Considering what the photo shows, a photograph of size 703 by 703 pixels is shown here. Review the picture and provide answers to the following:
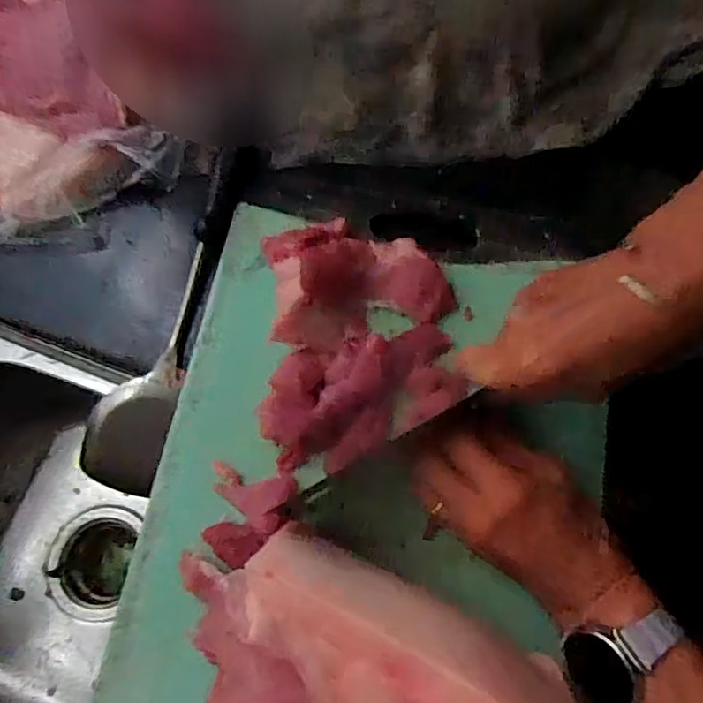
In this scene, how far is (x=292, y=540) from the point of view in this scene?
0.30 meters

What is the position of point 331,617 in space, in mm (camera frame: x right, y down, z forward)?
(-10, 131, 266)

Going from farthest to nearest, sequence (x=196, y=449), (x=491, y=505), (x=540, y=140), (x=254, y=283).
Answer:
1. (x=540, y=140)
2. (x=254, y=283)
3. (x=196, y=449)
4. (x=491, y=505)

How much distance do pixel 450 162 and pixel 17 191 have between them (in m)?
0.34

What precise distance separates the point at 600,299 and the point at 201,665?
12.31 inches

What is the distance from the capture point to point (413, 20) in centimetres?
44.1

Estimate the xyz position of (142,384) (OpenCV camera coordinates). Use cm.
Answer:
(-15.2, 2.4, 39.4)

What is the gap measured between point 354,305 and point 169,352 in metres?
0.14

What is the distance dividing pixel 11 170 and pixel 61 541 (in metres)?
0.37

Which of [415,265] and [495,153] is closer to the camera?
[415,265]

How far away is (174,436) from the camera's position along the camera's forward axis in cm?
37.6

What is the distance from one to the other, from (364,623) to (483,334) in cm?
22.2

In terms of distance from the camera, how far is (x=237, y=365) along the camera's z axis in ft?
1.29

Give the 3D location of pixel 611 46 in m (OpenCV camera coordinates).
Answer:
(0.224, -0.263, 0.465)

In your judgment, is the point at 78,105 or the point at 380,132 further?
the point at 380,132

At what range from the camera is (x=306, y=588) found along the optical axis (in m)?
0.27

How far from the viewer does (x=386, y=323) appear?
1.325ft

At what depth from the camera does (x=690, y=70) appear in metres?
0.46

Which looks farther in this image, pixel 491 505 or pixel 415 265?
pixel 415 265

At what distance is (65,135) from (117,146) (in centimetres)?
4.3

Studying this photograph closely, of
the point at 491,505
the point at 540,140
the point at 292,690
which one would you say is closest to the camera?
the point at 292,690

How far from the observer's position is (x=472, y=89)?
1.471 feet

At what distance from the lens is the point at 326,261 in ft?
1.23
